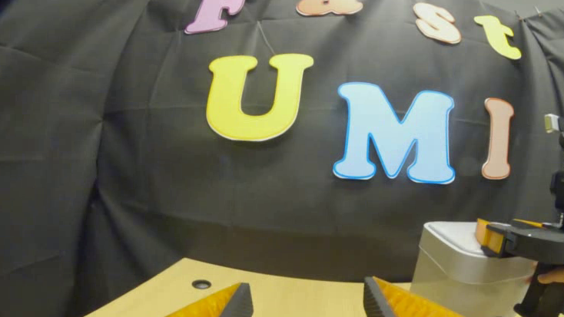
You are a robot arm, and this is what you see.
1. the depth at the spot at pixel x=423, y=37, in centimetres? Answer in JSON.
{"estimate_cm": 73.0}
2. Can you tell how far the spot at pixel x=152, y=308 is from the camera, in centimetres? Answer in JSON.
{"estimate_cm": 43.6}
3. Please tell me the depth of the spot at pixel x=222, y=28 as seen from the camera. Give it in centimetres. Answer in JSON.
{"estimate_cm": 80.0}
